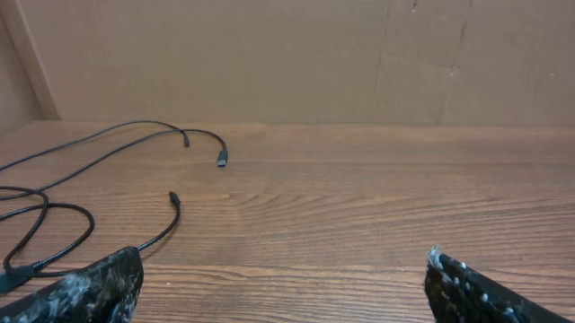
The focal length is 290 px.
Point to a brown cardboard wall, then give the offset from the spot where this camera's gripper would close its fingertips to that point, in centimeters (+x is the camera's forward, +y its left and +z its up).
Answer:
[287,54], offset (45.5, 0.1, 23.9)

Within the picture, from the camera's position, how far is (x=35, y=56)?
55.8cm

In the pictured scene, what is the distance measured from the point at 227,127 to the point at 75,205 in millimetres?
296

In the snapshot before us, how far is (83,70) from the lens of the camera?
57.1 cm

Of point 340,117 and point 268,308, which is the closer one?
point 268,308

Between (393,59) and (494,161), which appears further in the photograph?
(393,59)

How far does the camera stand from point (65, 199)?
39.1 cm

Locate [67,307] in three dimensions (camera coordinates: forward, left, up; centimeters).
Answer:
(6.4, 4.9, -3.2)

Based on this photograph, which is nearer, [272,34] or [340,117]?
[272,34]

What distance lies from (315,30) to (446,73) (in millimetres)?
267

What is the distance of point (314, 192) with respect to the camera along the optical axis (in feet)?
1.346

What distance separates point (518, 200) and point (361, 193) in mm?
216

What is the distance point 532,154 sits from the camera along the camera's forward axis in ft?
1.666

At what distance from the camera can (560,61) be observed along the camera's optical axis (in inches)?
21.70

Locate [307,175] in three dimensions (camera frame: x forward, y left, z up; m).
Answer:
(0.447, -0.029, -0.020)

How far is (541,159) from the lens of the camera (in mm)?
496

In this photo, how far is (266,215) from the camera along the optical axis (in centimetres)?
36.6

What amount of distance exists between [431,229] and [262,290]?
0.213 m
